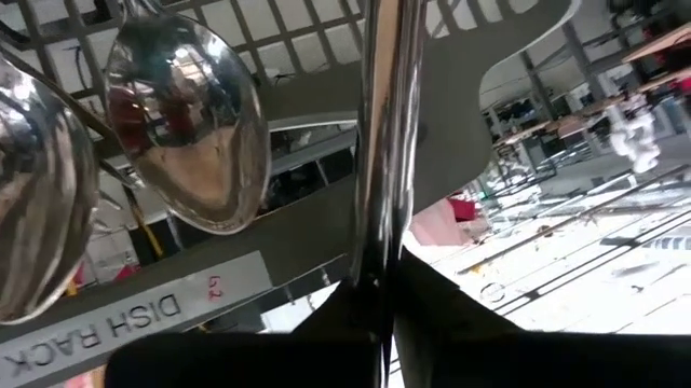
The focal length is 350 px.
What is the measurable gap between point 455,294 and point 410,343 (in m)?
0.01

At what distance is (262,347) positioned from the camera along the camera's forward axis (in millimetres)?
34

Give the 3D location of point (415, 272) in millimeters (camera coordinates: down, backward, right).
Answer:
(18, -83, 16)

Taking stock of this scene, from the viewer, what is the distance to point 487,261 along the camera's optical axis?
148.81 inches

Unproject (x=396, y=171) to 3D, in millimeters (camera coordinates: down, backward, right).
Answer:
(-6, -81, 11)

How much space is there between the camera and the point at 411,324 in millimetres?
72

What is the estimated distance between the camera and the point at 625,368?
0.115 feet

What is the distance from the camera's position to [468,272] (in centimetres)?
384.4

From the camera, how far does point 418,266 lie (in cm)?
8.6

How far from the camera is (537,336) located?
0.115 ft

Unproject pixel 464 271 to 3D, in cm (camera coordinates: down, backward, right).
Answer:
(83.3, -385.4, 129.2)

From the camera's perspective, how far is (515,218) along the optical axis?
3707mm

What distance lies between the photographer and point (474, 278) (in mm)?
3822

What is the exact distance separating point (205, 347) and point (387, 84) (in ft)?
0.20
